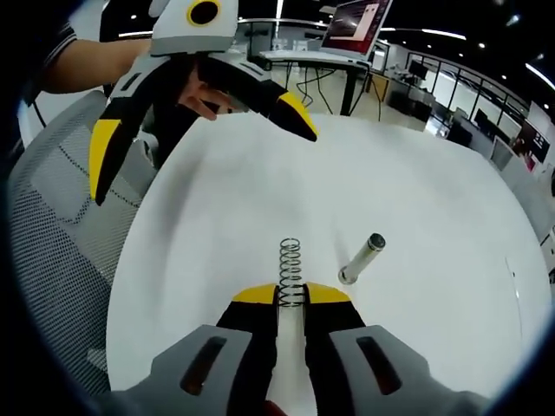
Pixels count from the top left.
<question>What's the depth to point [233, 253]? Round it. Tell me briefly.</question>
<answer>About 15 centimeters from the camera.</answer>
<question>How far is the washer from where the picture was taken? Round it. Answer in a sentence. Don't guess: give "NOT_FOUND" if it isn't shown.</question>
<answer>NOT_FOUND</answer>
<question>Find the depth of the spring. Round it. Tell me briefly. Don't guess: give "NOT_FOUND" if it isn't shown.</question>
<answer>About 15 centimeters from the camera.</answer>
